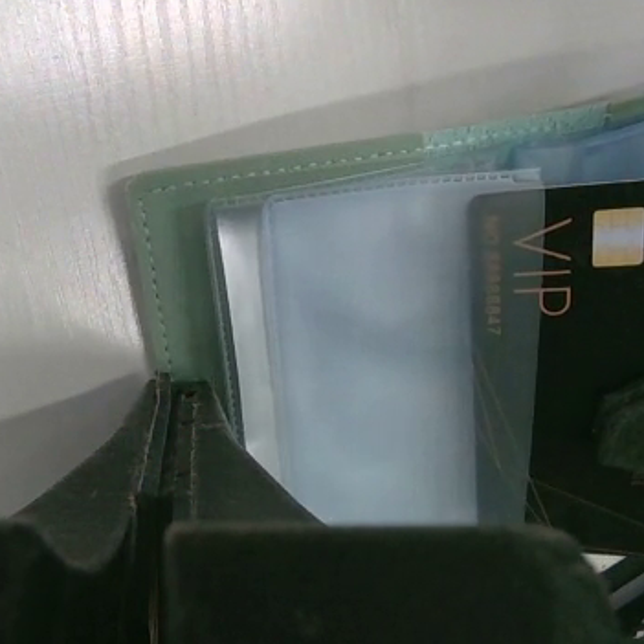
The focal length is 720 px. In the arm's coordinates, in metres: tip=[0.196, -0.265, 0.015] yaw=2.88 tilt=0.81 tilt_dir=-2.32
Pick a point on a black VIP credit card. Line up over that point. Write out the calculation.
Black VIP credit card: at (628, 276)
Spot straight below the gripper: (176, 392)
Error right in the picture ~ 0.073 m
Error up in the picture ~ 0.027 m
Picture right, in the arm's axes = (cos(yaw), sin(yaw)) = (cos(2.88), sin(2.88)) = (-0.966, 0.259)
Picture up, in the arm's axes = (-sin(yaw), cos(yaw)) = (-0.259, -0.966)
Move = error right * picture right + error up * picture up = 0.073 * (-0.966, 0.259) + 0.027 * (-0.259, -0.966) = (-0.078, -0.007) m
Target = tip + move = (0.196, -0.265) + (-0.078, -0.007) = (0.118, -0.272) m
Length of the move = sqrt((-0.078)**2 + (-0.007)**2) = 0.078 m
Lined up already (within 0.02 m)? 0.078 >= 0.02, so no
